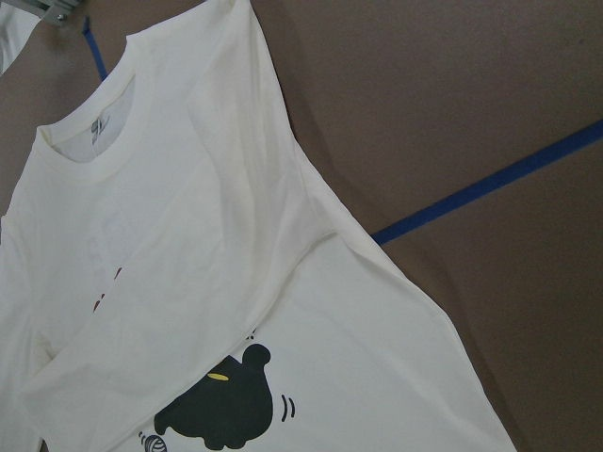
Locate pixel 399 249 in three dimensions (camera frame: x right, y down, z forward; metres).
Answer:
(0.070, 0.018, 0.312)

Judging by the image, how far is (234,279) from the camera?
1.236ft

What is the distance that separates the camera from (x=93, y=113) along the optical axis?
47.0 centimetres

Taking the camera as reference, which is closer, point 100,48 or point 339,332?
point 339,332

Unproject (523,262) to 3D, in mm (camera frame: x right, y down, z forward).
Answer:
(139, 24, 274)

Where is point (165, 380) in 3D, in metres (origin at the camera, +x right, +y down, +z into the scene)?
(-0.132, 0.151, 0.419)

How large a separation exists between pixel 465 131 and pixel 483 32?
0.07 m

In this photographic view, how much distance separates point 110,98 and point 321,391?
1.181 feet

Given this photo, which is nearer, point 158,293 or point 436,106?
point 436,106

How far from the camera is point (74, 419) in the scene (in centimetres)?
48.5

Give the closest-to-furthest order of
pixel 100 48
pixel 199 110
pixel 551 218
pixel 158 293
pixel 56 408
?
pixel 551 218 → pixel 199 110 → pixel 158 293 → pixel 100 48 → pixel 56 408

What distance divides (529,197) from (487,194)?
2.4 centimetres

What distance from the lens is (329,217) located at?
0.34 m

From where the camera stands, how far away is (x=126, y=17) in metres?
0.45

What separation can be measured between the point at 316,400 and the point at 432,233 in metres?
0.16

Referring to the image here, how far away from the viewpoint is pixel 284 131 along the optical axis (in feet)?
1.17

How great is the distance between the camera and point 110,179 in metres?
0.46

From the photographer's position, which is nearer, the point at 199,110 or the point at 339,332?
the point at 339,332

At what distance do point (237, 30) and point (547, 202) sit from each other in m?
0.27

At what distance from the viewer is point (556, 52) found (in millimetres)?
265

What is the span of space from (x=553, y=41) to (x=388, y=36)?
4.20 inches

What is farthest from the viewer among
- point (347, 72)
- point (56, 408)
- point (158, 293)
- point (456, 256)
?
point (56, 408)

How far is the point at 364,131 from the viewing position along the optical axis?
32.4cm
